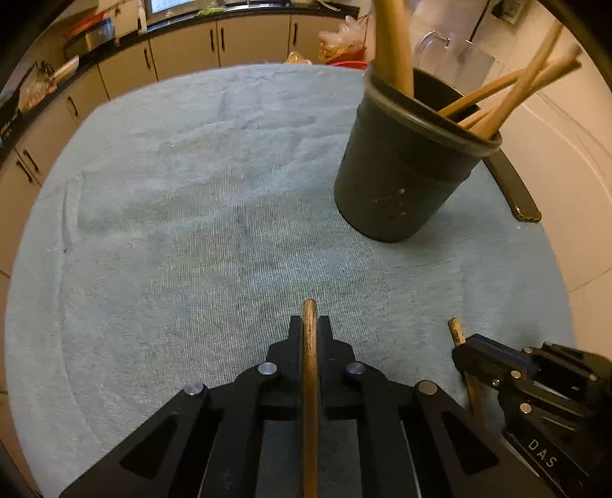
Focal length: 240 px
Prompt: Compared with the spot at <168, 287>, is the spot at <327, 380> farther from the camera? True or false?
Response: False.

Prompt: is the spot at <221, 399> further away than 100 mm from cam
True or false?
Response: False.

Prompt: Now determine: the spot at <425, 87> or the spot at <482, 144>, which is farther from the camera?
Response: The spot at <425, 87>.

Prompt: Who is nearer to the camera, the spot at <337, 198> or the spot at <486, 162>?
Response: The spot at <337, 198>.

